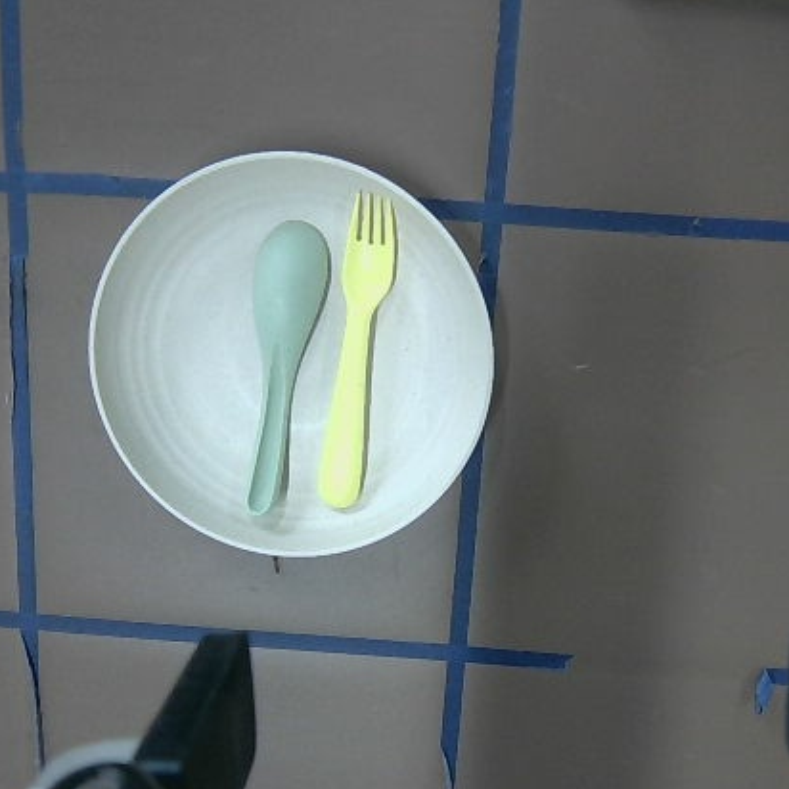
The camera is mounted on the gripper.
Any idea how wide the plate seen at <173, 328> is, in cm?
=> The plate seen at <173, 328>: about 19.3 cm.
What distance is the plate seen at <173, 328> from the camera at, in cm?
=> Somewhere near 44.9 cm.
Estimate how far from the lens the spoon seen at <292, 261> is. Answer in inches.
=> It's 17.1 in away.
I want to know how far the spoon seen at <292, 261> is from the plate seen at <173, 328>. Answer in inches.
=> I get 2.8 in.
